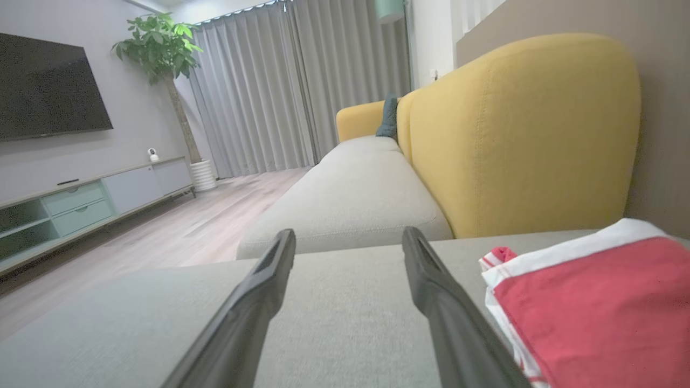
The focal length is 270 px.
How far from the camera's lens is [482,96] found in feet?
1.573

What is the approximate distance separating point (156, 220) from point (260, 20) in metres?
2.791

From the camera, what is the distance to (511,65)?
1.474 feet

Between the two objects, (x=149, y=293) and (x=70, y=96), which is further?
(x=70, y=96)

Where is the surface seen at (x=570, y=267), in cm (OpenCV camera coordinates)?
(16.9, 3.9, 19.5)

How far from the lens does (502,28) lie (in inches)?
37.60

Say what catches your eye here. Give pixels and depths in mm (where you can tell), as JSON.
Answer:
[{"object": "dark wall screen", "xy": [48, 91]}, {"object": "teal pillow", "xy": [388, 116], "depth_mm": 2330}, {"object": "yellow backrest", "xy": [517, 134], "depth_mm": 467}, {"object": "potted plant", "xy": [159, 48], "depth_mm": 2754}]

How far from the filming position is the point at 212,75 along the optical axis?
3.630 meters

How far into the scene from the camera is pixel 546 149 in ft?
1.527

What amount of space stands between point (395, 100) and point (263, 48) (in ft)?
7.495

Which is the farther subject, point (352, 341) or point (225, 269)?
point (225, 269)

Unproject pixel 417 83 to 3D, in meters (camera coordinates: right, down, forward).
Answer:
(0.835, -1.541, 3.073)

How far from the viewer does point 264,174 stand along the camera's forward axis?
12.762 ft

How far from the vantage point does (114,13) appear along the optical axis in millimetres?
2589

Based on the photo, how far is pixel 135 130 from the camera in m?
2.726

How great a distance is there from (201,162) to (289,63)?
1.738 m

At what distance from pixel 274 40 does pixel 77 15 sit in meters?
1.982

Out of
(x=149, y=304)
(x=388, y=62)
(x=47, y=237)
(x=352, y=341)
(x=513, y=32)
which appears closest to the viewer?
(x=352, y=341)
